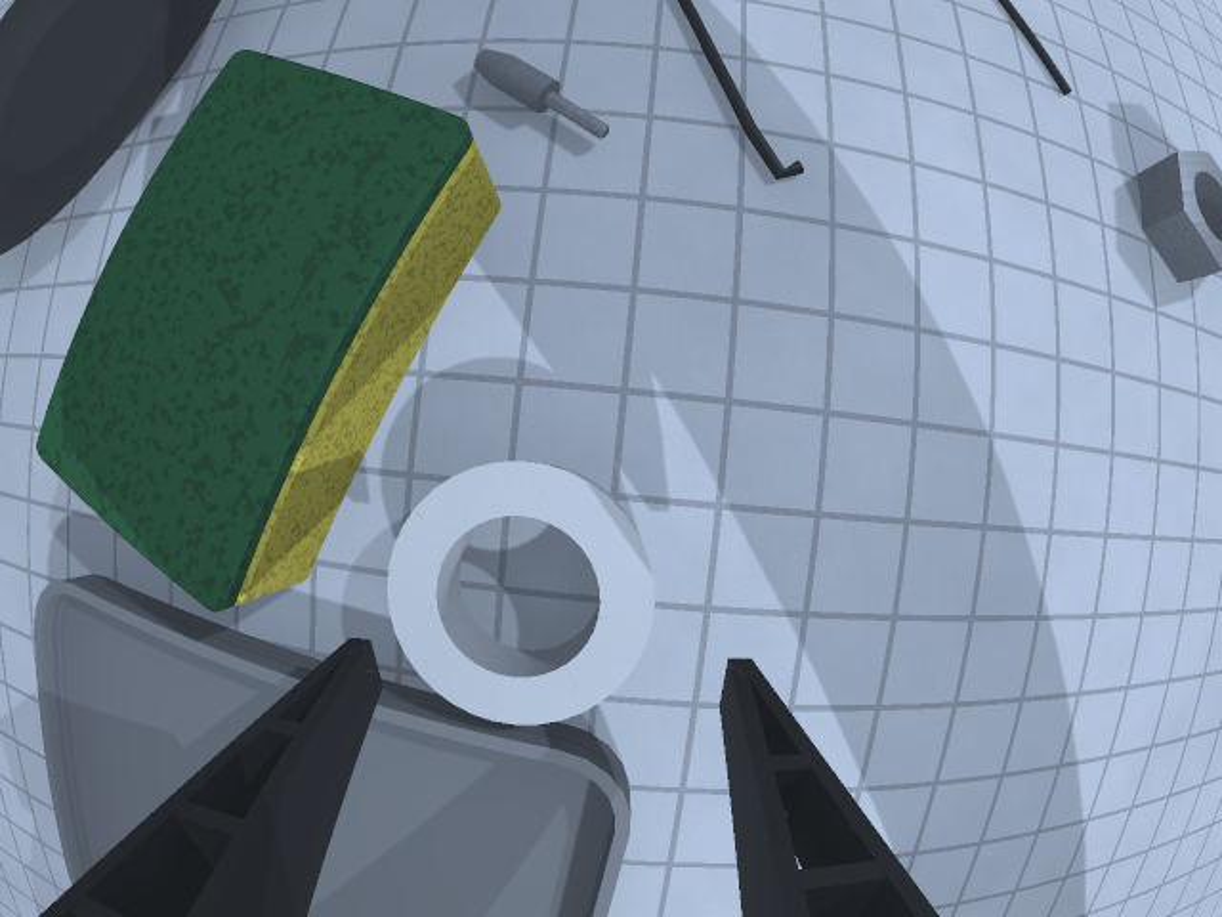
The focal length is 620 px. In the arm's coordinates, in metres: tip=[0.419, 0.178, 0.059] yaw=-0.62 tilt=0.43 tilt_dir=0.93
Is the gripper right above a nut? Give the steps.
Nut: at (1180, 214)
Going straight down, the gripper lands at: (559, 634)
Gap right in the picture ~ 0.177 m
Gap up in the picture ~ 0.115 m
Picture right, in the arm's axes = (cos(yaw), sin(yaw)) = (cos(-0.62), sin(-0.62)) = (0.814, -0.581)
Picture up, in the arm's axes = (-sin(yaw), cos(yaw)) = (0.581, 0.814)
Move = gap right * picture right + gap up * picture up = 0.177 * (0.814, -0.581) + 0.115 * (0.581, 0.814) = (0.211, -0.009) m
Target = tip + move = (0.419, 0.178) + (0.211, -0.009) = (0.630, 0.169) m
Distance to move = sqrt(0.211**2 + (-0.009)**2) = 0.211 m
Lined up (within 0.02 m)? 0.211 >= 0.02, so no
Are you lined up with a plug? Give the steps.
Plug: at (533, 88)
Going straight down, the gripper lands at: (559, 634)
Gap right in the picture ~ -0.011 m
Gap up in the picture ~ 0.125 m
Picture right, in the arm's axes = (cos(yaw), sin(yaw)) = (cos(-0.62), sin(-0.62)) = (0.814, -0.581)
Picture up, in the arm's axes = (-sin(yaw), cos(yaw)) = (0.581, 0.814)
Move = gap right * picture right + gap up * picture up = -0.011 * (0.814, -0.581) + 0.125 * (0.581, 0.814) = (0.064, 0.108) m
Target = tip + move = (0.419, 0.178) + (0.064, 0.108) = (0.483, 0.286) m
Distance to move = sqrt(0.064**2 + 0.108**2) = 0.126 m
Lined up (within 0.02 m)? 0.126 >= 0.02, so no
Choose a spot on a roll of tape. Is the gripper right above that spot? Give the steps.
Roll of tape: at (485, 660)
Going straight down, the gripper lands at: (559, 634)
Gap right in the picture ~ -0.014 m
Gap up in the picture ~ -0.003 m
Picture right, in the arm's axes = (cos(yaw), sin(yaw)) = (cos(-0.62), sin(-0.62)) = (0.814, -0.581)
Picture up, in the arm's axes = (-sin(yaw), cos(yaw)) = (0.581, 0.814)
Move = gap right * picture right + gap up * picture up = -0.014 * (0.814, -0.581) + (-0.003) * (0.581, 0.814) = (-0.013, 0.006) m
Target = tip + move = (0.419, 0.178) + (-0.013, 0.006) = (0.406, 0.184) m
Distance to move = sqrt((-0.013)**2 + 0.006**2) = 0.014 m
Lined up (within 0.02 m)? 0.014 < 0.02, so yes
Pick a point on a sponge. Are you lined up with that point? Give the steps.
Sponge: at (262, 319)
Going straight down, the gripper lands at: (559, 634)
Gap right in the picture ~ -0.052 m
Gap up in the picture ~ 0.061 m
Picture right, in the arm's axes = (cos(yaw), sin(yaw)) = (cos(-0.62), sin(-0.62)) = (0.814, -0.581)
Picture up, in the arm's axes = (-sin(yaw), cos(yaw)) = (0.581, 0.814)
Move = gap right * picture right + gap up * picture up = -0.052 * (0.814, -0.581) + 0.061 * (0.581, 0.814) = (-0.007, 0.080) m
Target = tip + move = (0.419, 0.178) + (-0.007, 0.080) = (0.412, 0.258) m
Distance to move = sqrt((-0.007)**2 + 0.080**2) = 0.080 m
Lined up (within 0.02 m)? 0.080 >= 0.02, so no
